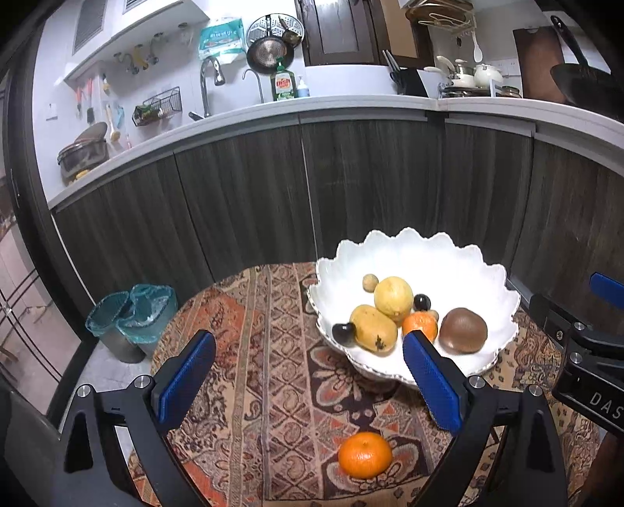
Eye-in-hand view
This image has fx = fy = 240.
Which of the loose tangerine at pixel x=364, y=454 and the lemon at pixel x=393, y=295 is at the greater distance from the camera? The lemon
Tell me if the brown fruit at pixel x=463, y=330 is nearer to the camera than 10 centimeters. No
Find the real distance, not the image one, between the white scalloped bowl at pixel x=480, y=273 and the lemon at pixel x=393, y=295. 15.8 centimeters
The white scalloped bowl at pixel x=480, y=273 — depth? 29.9 centimeters
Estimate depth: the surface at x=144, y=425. 4.4 centimeters
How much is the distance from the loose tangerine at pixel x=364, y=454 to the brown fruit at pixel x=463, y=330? 17.0 centimeters
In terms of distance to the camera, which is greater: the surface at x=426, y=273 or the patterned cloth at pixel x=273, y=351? The surface at x=426, y=273
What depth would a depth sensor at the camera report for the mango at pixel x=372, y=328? 26.2 centimeters
